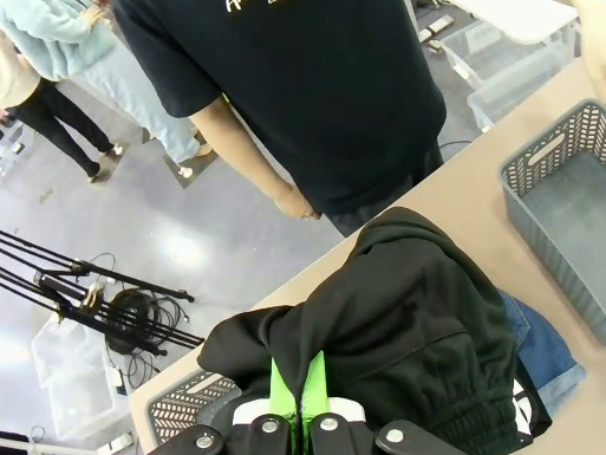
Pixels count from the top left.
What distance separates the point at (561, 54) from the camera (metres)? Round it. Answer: 1.57 metres
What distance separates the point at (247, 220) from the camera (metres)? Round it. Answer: 2.03 metres
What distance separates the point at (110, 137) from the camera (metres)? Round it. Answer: 2.97 metres
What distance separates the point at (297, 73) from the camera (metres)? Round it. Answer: 0.62 metres
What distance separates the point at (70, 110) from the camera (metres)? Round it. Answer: 2.48 metres
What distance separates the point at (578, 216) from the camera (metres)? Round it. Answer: 0.58 metres
